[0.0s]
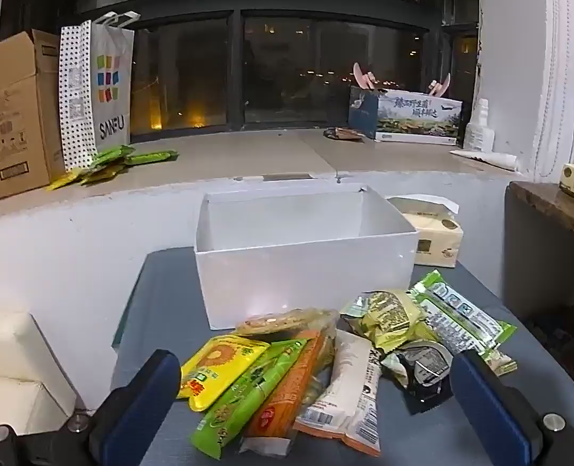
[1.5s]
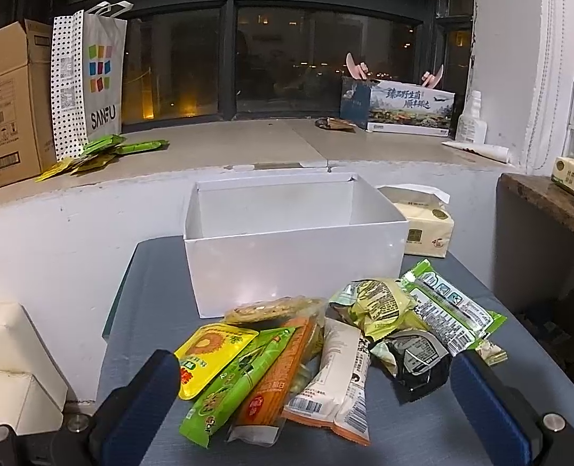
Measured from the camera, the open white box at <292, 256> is 398 mm away.
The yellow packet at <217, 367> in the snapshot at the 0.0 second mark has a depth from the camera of 312 mm.
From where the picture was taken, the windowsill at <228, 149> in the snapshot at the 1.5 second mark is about 698 mm away.
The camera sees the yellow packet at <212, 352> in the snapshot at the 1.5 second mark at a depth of 318 mm.
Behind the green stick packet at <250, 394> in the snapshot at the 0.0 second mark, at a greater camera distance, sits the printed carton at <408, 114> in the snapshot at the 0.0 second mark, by 638 mm.
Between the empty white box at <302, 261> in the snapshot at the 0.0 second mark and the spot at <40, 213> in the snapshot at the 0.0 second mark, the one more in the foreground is the empty white box at <302, 261> in the snapshot at the 0.0 second mark.
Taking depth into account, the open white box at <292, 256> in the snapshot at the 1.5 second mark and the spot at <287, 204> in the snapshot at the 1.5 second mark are 204 mm apart.
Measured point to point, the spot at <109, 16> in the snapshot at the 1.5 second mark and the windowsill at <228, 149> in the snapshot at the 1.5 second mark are 619 mm apart.
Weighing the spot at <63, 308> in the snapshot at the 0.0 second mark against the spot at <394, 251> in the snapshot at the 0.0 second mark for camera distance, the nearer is the spot at <394, 251> in the snapshot at the 0.0 second mark.
